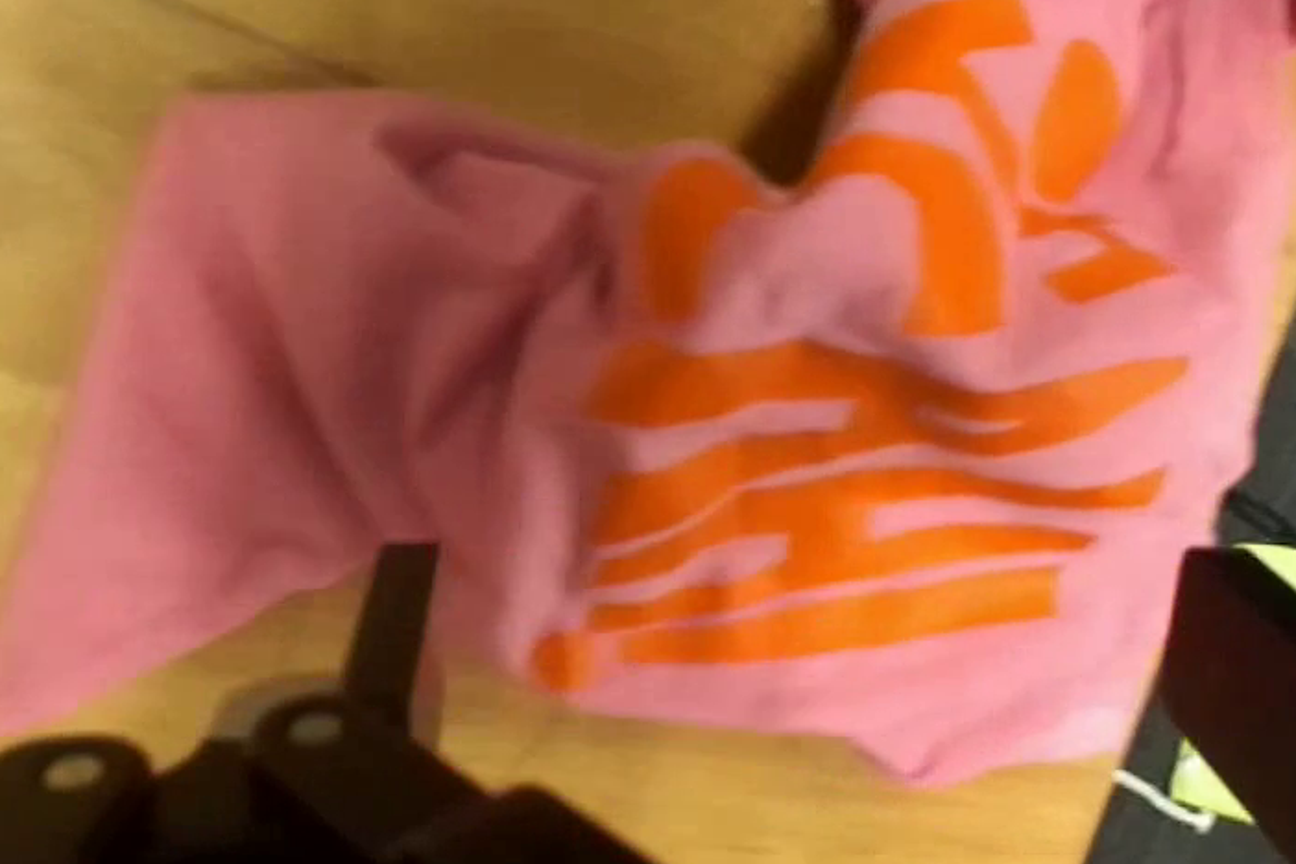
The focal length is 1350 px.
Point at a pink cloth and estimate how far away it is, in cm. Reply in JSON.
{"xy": [809, 440], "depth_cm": 24.1}
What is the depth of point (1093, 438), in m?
0.246
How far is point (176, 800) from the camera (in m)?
0.112
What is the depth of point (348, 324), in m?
0.240
